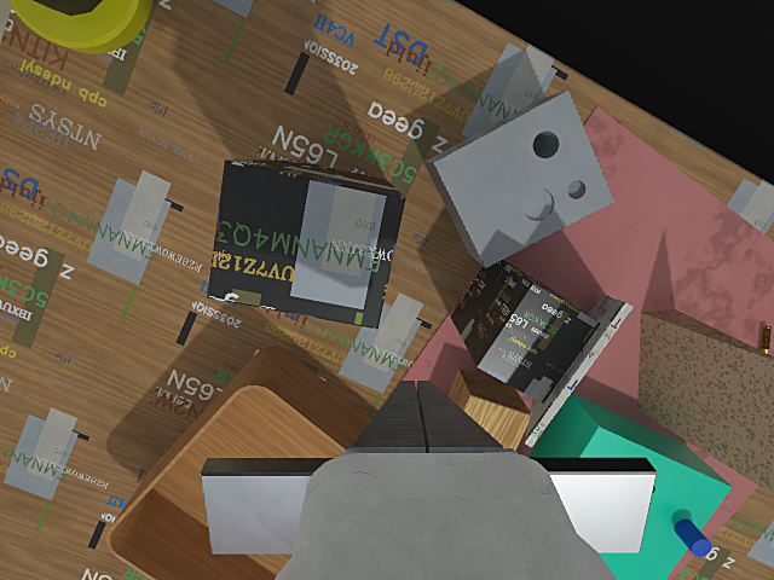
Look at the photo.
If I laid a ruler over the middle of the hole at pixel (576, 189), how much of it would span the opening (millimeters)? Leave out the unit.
12
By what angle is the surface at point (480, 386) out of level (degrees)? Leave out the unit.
90
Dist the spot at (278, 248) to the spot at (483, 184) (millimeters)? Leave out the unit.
178
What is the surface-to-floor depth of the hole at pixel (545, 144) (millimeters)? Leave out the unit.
31
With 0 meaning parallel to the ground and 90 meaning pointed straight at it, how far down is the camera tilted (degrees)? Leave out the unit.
76
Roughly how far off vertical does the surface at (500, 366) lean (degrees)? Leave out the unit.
90
